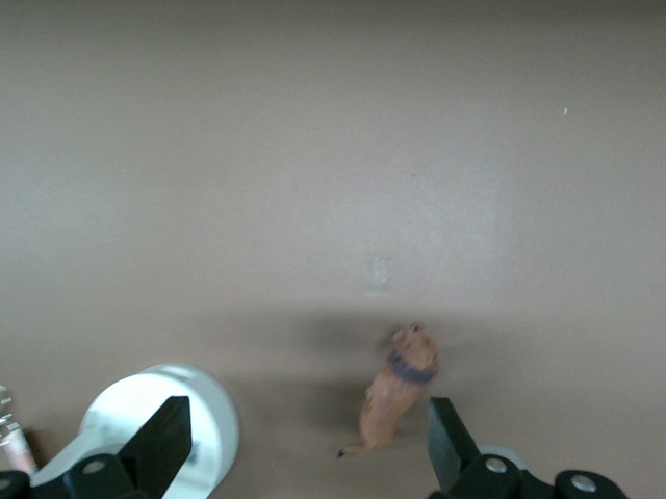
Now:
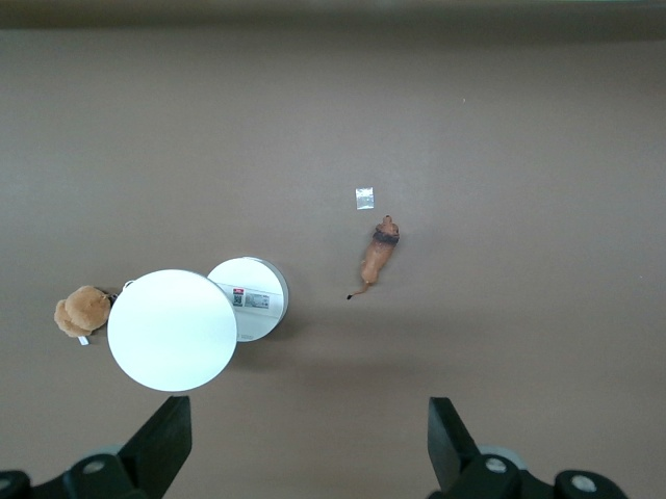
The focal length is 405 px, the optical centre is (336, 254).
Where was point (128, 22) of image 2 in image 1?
out of view
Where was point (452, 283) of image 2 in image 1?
[533, 444]
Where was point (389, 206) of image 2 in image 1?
[421, 294]
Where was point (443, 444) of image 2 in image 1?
on the gripper
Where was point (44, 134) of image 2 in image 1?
out of view
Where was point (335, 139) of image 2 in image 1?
[331, 173]
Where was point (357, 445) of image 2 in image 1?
out of view
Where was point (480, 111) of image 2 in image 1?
[596, 132]
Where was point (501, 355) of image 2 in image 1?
out of view
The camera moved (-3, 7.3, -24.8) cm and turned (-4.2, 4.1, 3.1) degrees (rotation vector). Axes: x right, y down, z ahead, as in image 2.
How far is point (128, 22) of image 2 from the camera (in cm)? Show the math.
Match in image 1: out of view, so can't triangulate
Estimated depth ≈ 57.8 cm
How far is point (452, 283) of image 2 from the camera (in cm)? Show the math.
Match in image 1: (533, 444)
Lens distortion: small
Without the rotation = (533, 444) rotated by (4.2, -4.1, -3.1) degrees = (502, 394)
Parallax in y = 394 - 283 = 111 px
Pixels from centre = 394 - 254 = 140 px
Depth = (focal length * move down - pixels from centre * move ahead) / parallax = (405 * 7.3 - 140 * (-24.8)) / 111 = (2956.5 - (-3472)) / 111 = 6428.5 / 111 = 57.9 cm
